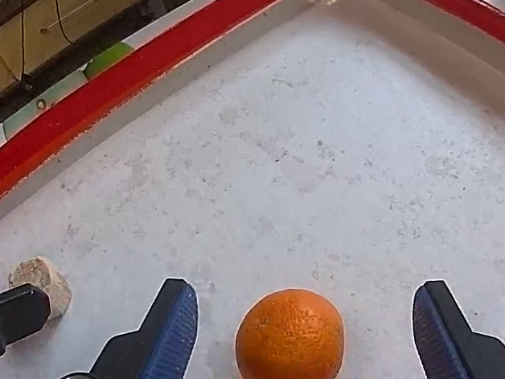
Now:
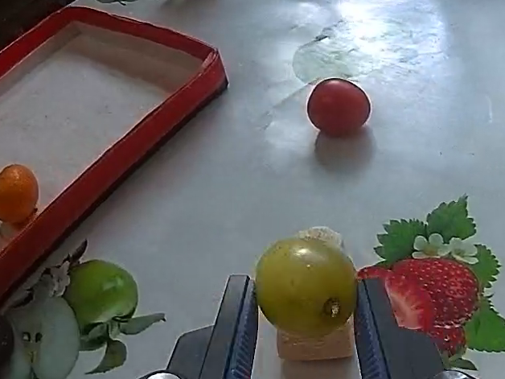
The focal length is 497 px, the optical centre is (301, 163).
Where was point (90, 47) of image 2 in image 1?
[384, 20]
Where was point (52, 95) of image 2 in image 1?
[325, 97]
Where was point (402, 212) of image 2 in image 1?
out of view
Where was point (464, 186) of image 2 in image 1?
out of view
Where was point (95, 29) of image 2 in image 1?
out of view
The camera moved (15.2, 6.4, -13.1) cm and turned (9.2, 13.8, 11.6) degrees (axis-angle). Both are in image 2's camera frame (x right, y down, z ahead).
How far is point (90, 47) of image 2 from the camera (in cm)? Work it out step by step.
In image 1: (384, 20)
Lens distortion: too large to triangulate
Depth by eye ≈ 39.9 cm
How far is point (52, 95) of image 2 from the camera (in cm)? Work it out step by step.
In image 1: (325, 97)
Lens distortion: too large to triangulate
Depth by eye ≈ 35.7 cm
